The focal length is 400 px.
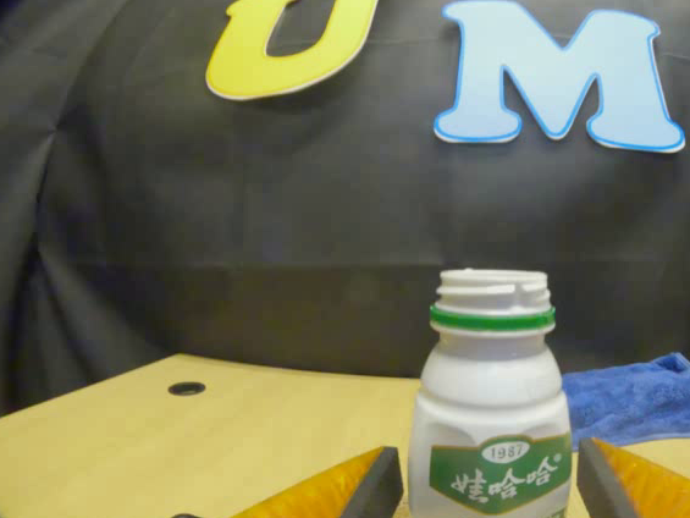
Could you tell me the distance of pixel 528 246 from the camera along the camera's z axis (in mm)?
509

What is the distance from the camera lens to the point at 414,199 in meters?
0.55

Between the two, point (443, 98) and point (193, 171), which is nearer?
point (443, 98)

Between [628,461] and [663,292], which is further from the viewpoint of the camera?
[663,292]

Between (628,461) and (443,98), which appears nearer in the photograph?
(628,461)

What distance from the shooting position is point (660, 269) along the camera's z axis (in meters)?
0.45

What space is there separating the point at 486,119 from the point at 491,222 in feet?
0.58

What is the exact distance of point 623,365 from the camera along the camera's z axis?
1.422ft

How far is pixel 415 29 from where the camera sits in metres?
0.54

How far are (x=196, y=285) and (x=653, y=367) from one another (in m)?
0.75

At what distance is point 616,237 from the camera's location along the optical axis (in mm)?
468

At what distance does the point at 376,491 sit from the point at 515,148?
1.737 feet

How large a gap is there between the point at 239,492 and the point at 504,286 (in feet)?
1.06

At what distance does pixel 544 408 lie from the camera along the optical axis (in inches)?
3.87

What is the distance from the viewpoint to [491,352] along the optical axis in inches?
4.16

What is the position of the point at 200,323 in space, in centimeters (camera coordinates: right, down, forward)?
(-27.6, 12.4, 69.1)

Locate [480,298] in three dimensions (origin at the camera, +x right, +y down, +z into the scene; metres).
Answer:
(0.038, 0.013, 0.107)
